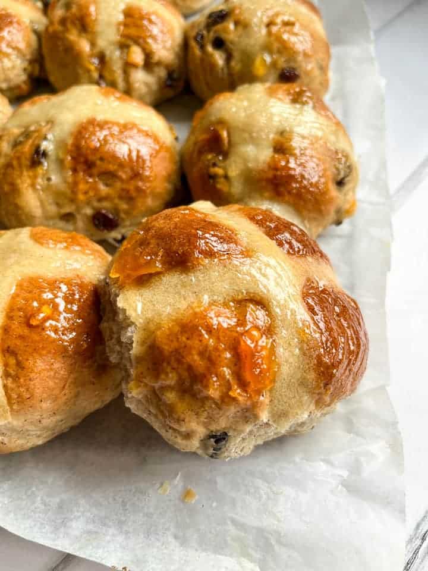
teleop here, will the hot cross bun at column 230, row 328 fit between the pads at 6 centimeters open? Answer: No
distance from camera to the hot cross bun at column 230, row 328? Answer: 9.9 inches
